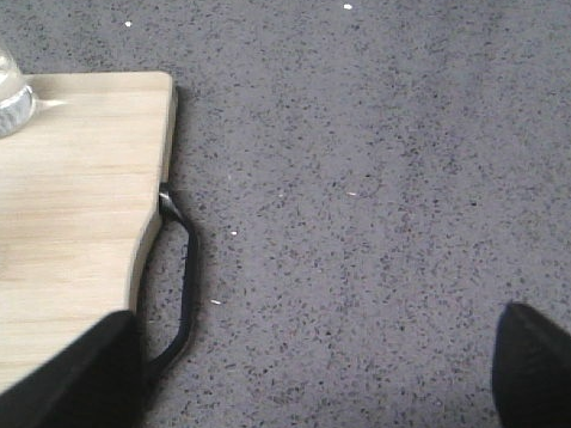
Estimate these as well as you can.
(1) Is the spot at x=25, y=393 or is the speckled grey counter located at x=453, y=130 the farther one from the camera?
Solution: It would be the speckled grey counter located at x=453, y=130.
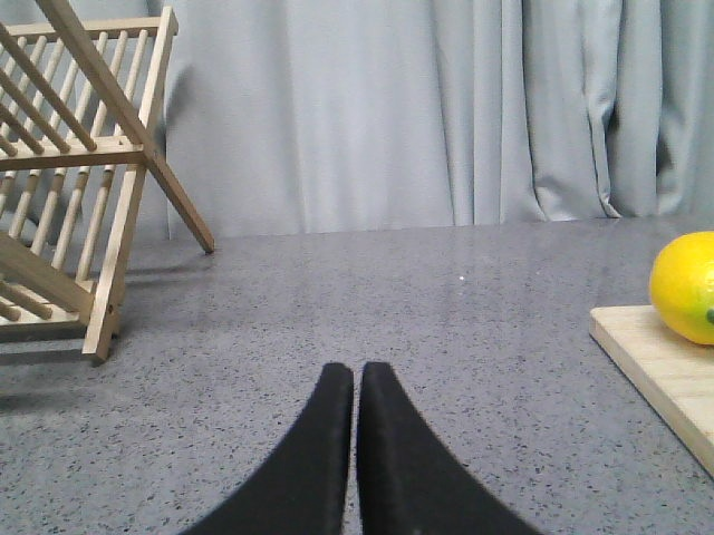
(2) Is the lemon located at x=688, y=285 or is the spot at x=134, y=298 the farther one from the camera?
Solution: It would be the spot at x=134, y=298.
